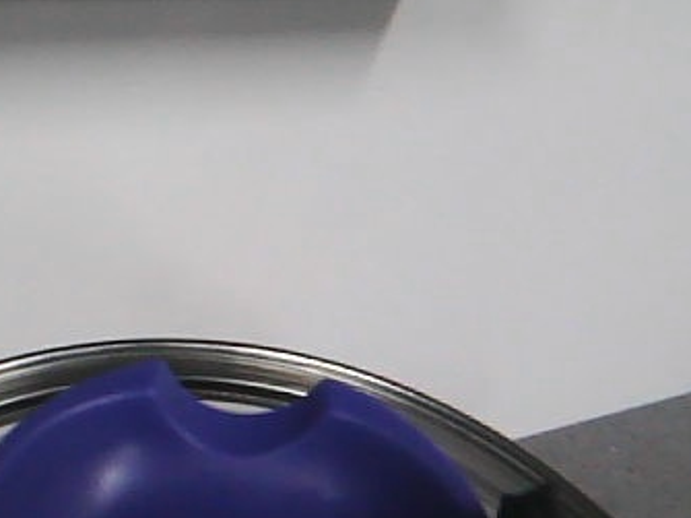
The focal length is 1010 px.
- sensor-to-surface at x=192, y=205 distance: 0.447 metres
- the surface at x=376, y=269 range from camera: 0.525 metres
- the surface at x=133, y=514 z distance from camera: 0.121 metres
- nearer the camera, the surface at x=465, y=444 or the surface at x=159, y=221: the surface at x=465, y=444
